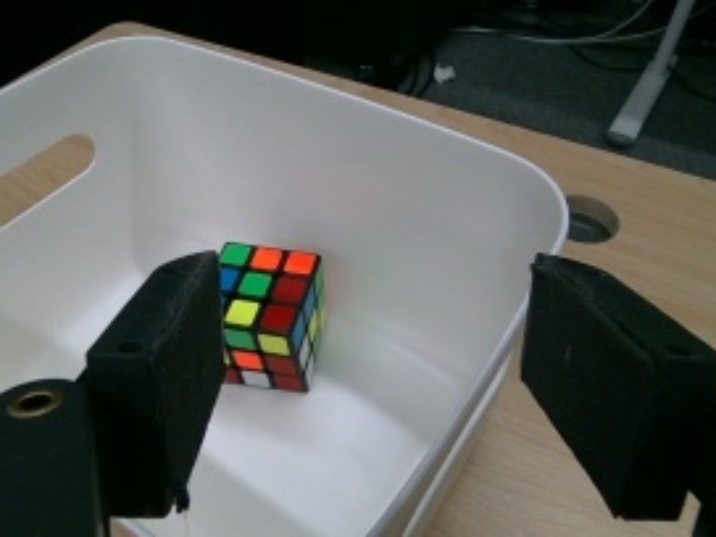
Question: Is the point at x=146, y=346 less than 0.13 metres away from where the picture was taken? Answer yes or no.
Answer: yes

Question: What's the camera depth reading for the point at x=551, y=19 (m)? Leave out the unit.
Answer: 1.943

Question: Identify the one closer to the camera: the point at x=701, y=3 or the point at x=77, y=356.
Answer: point at x=77, y=356

